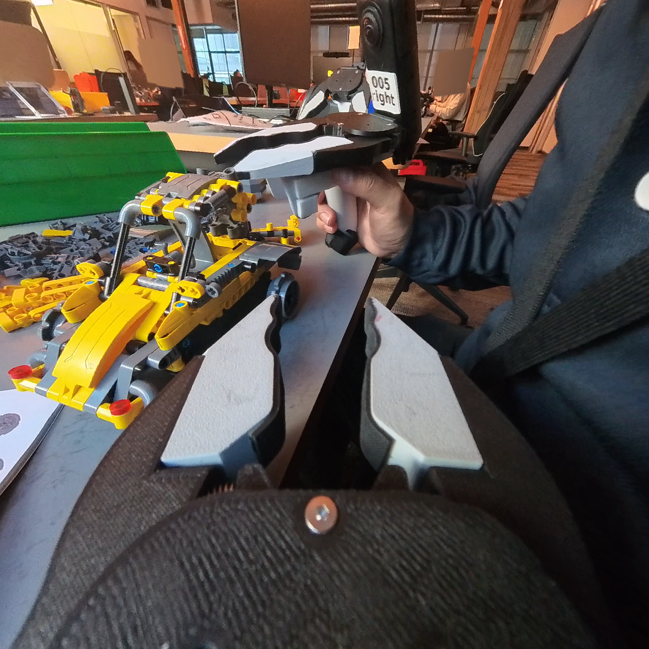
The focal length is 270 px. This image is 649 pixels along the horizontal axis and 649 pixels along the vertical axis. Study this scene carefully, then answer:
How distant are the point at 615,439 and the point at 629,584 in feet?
0.166

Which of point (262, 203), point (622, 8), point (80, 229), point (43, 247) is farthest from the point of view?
point (262, 203)

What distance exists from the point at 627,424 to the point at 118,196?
580 millimetres

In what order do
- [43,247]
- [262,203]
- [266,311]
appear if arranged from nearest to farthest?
[266,311] < [43,247] < [262,203]

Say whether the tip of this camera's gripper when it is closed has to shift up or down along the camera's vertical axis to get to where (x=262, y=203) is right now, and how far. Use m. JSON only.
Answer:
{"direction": "up", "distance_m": 0.196}

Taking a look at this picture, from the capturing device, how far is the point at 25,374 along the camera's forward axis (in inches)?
5.24

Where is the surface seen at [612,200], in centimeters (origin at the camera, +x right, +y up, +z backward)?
(12.8, 5.5, -12.1)

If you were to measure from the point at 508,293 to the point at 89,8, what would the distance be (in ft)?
26.126

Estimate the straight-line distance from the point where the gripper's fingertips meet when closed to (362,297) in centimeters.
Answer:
11.8

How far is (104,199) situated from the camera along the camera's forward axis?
408mm

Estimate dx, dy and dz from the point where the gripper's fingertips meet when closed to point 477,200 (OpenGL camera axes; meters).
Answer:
(0.520, 0.405, -0.770)

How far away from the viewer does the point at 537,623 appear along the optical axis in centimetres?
3.8

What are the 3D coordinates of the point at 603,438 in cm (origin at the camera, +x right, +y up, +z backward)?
(11.5, -4.7, -11.2)

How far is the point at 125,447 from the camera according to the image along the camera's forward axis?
0.065 metres

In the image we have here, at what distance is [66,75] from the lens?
345.8 cm

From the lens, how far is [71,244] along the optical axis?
0.310 metres

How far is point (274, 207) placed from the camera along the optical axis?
0.462m

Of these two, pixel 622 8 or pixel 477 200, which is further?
pixel 477 200

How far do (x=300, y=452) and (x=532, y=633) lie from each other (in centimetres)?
11.9

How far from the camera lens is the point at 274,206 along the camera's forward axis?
1.549ft

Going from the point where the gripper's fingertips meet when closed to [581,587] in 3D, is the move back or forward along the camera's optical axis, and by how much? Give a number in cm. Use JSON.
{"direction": "back", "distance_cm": 10.8}

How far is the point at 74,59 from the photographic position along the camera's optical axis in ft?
15.247

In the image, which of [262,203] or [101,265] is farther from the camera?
[262,203]

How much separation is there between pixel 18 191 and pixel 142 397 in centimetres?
43.7

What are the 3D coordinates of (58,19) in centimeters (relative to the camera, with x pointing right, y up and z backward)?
(-432.3, 496.0, -442.3)

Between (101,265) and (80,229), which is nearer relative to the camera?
(101,265)

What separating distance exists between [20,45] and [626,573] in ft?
7.812
